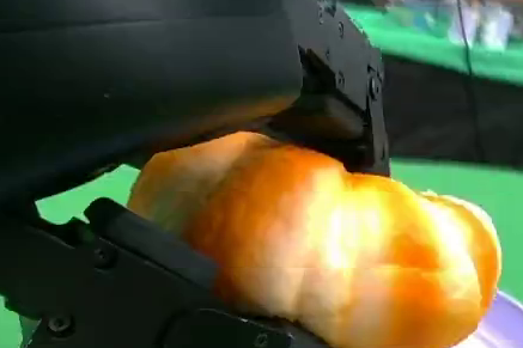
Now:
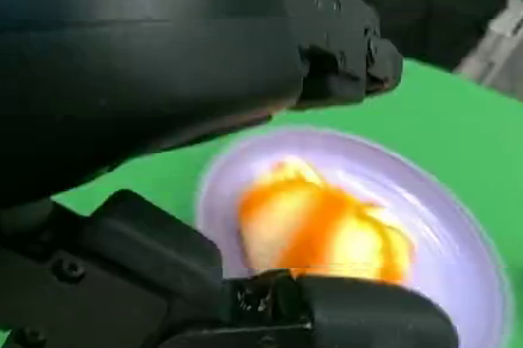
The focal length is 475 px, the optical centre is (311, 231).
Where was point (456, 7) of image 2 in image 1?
[507, 124]
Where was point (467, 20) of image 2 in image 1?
out of view
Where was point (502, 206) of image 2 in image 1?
out of view
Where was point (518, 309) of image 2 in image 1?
out of view
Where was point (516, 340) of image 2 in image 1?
out of view
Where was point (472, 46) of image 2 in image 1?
out of view
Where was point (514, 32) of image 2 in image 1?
out of view
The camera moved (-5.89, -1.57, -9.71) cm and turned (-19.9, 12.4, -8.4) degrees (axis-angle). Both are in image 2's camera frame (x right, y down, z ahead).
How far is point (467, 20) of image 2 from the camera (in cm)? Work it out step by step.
In image 1: out of view, so can't triangulate
Depth ≈ 95.5 cm
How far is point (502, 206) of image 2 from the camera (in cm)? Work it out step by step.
In image 1: out of view, so can't triangulate
Depth ≈ 40.2 cm
